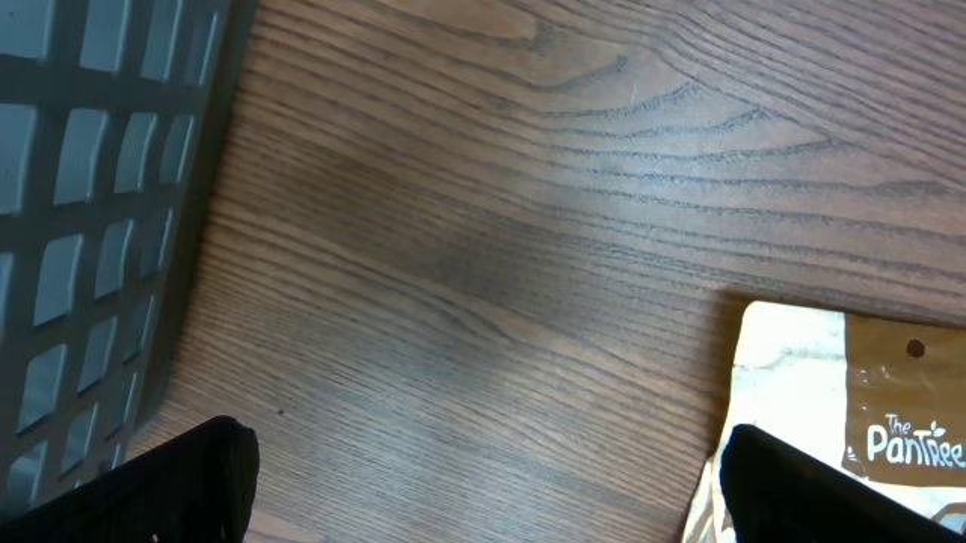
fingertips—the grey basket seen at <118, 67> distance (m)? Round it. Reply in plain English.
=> Right now, the grey basket seen at <118, 67> is 0.14 m from the gripper tips.
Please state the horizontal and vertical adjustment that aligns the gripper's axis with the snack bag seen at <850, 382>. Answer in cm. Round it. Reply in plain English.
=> In the gripper's frame, pointing the fingers straight at the snack bag seen at <850, 382> calls for a shift of 15 cm to the right and 5 cm down.
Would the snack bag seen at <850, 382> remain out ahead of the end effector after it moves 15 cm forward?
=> no
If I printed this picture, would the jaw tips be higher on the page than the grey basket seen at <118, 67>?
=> No.
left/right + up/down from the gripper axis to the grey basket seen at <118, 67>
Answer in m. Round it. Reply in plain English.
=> The in-plane displacement from the gripper axis to the grey basket seen at <118, 67> amounts to 0.10 m to the left and 0.06 m up.
